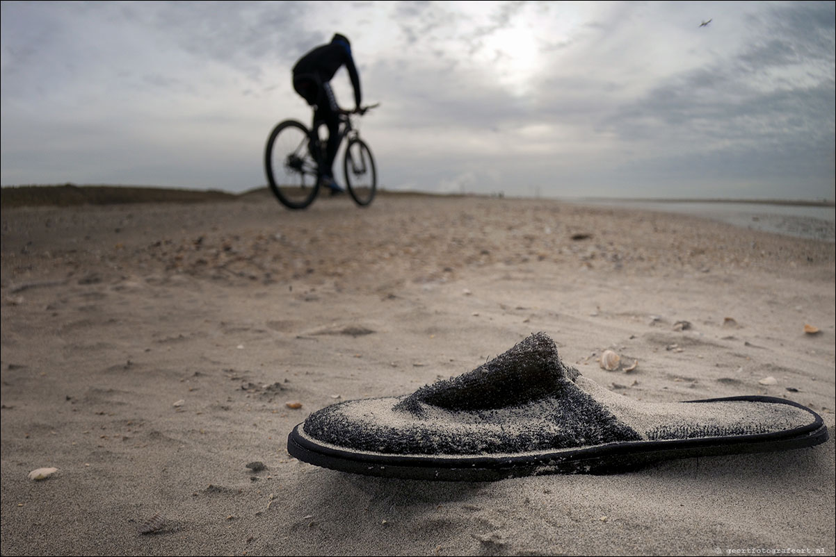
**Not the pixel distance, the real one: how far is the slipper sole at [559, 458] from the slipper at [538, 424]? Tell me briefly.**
Somewhere around 1.9 centimetres.

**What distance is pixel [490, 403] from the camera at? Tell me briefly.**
Close to 30.8 centimetres.

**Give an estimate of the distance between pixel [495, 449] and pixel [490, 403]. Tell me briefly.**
About 2.6 centimetres apart.

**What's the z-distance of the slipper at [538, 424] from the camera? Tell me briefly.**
29.6 centimetres, roughly.

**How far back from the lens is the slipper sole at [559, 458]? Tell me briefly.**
Looks like 29.2 centimetres.

